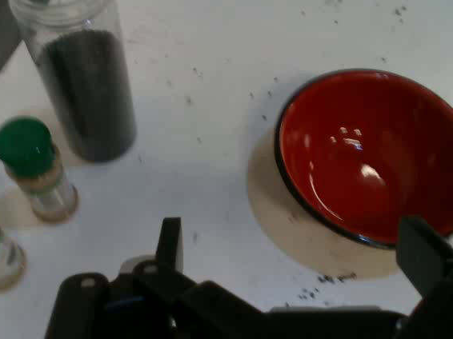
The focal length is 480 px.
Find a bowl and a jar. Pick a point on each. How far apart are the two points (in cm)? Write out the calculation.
Bowl: pixel (365, 155), depth ≈ 42.7 cm
Jar: pixel (82, 76), depth ≈ 31.9 cm
Difference across the image ≈ 23.0 cm
Depth difference = 42.7 - 31.9 = 10.8 cm
Distance = sqrt(difference across the image^2 + depth difference^2) = sqrt(23.0^2 + 10.8^2) = 25.4 cm
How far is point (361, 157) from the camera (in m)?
0.427
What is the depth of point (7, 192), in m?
0.410
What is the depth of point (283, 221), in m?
0.400
